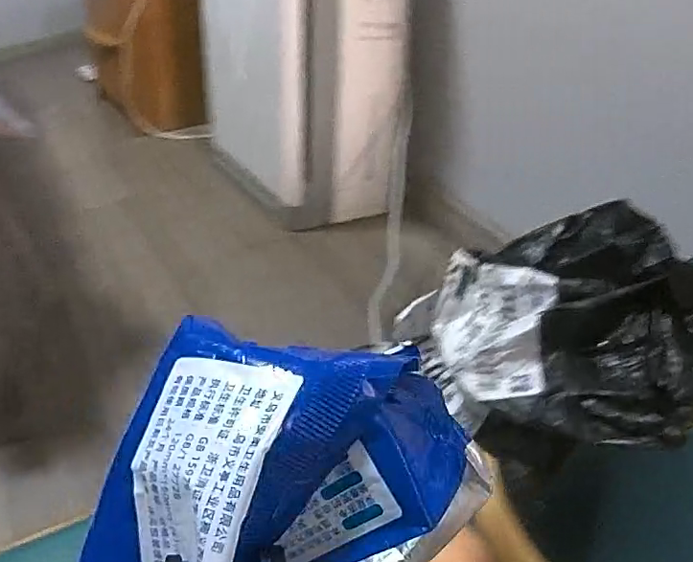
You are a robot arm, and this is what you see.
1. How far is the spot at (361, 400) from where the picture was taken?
Approximately 0.121 m.
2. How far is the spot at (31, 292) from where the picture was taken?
Approximately 0.735 m.
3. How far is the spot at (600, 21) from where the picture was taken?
Approximately 0.719 m.
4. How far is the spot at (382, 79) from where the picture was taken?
Approximately 1.009 m.
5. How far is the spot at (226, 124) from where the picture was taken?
Approximately 1.215 m.
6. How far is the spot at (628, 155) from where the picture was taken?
Approximately 0.751 m.
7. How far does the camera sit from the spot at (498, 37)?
Approximately 0.889 m.
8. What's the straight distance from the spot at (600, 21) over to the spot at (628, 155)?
Approximately 0.191 m.
